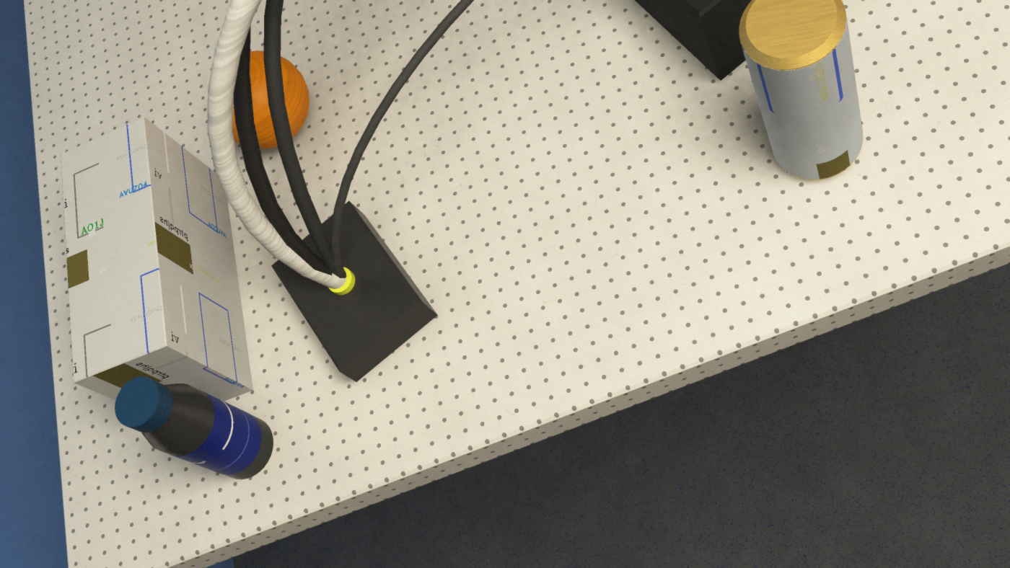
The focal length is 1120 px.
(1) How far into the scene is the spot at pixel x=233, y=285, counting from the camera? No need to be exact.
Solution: Around 78 centimetres
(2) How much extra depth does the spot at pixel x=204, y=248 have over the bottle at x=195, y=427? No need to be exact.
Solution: Around 10 centimetres
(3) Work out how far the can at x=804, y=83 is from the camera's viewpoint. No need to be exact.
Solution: Around 57 centimetres
